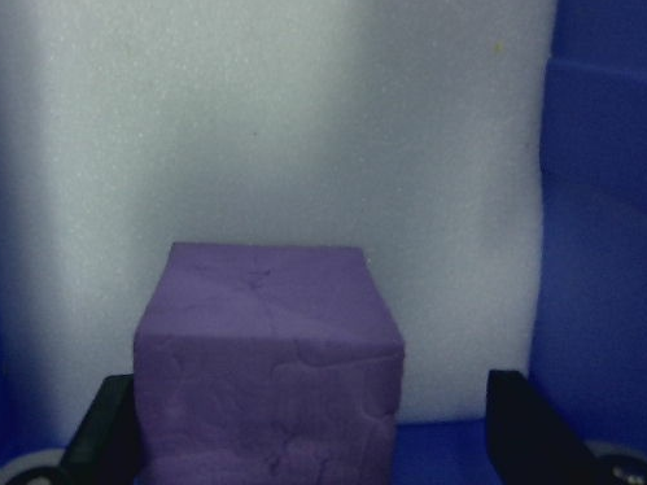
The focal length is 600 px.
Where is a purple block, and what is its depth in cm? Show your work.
Position in the image: (271, 348)
Edges: (135, 364), (402, 364)
Apparent size = 402 − 135 = 267 px
Physical size ≈ 5.8 cm
Distance from the camera = focal length × physical size ÷ apparent size = 600 × 5.8 ÷ 267 = 13.0 cm
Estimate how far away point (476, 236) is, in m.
0.185
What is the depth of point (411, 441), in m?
0.201
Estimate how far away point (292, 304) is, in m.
0.145
